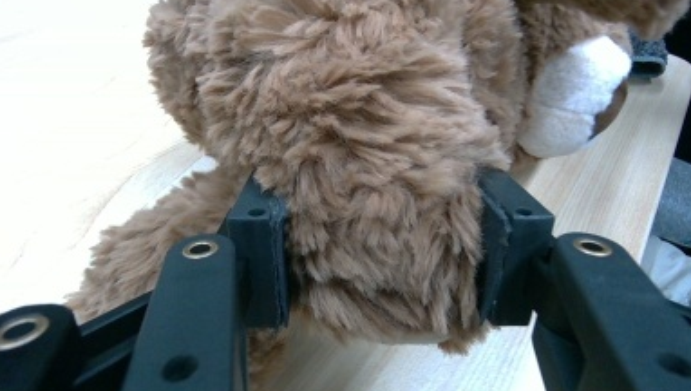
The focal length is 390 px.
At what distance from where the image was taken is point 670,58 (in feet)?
1.327

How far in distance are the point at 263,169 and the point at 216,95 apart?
0.024 meters

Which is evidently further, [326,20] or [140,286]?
[140,286]

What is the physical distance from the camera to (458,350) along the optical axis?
9.9 cm

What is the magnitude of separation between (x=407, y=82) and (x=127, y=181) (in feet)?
0.649

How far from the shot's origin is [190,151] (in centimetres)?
24.9

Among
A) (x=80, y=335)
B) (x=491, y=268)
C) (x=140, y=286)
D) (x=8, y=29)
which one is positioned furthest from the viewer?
(x=8, y=29)

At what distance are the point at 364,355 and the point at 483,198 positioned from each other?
0.115 meters

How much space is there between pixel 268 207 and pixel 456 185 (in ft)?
0.139

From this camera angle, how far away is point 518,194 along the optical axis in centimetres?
8.9

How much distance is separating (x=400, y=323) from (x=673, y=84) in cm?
42.9

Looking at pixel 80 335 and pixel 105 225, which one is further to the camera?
pixel 105 225

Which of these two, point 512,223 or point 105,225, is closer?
point 512,223

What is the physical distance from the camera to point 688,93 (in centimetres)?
36.0

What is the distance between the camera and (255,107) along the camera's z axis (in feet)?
0.306

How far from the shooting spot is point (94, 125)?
10.09 inches

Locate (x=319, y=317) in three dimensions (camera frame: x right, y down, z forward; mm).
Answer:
(-6, 29, 93)

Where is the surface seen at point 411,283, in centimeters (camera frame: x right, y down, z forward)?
(1.5, 2.0, 8.8)

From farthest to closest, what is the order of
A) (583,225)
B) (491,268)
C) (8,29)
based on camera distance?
1. (8,29)
2. (583,225)
3. (491,268)

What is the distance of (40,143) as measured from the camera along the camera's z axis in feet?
0.790

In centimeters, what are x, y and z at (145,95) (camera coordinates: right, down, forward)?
(-14.3, -7.2, 28.2)

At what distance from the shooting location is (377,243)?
0.086m

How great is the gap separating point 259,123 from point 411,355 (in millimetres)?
134
